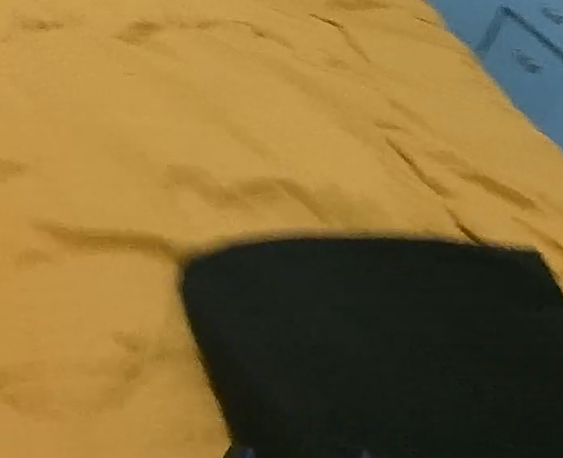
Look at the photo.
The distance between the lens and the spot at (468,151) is 517 mm.
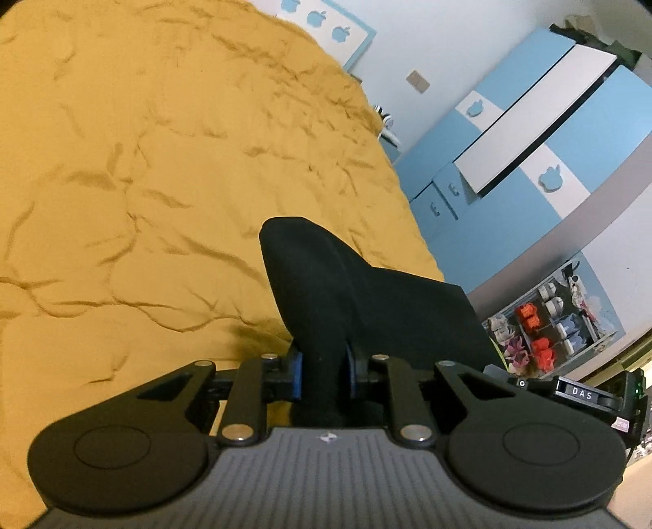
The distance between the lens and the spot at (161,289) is 243 mm.
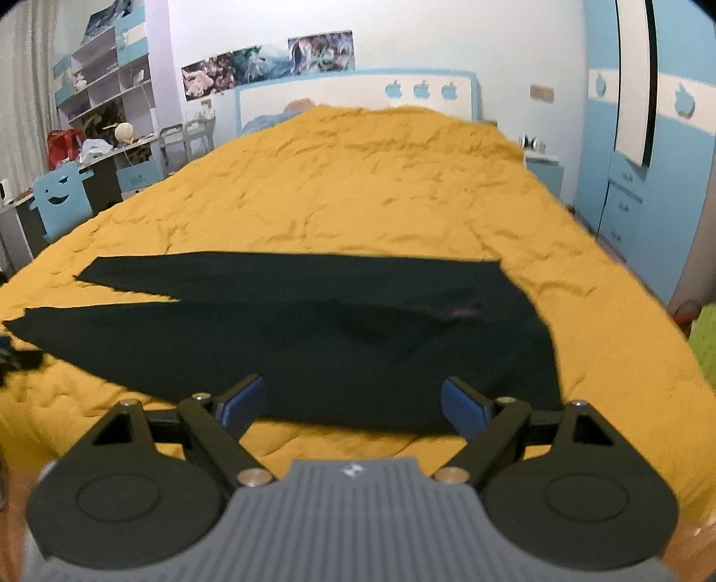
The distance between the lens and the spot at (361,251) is 599 mm.
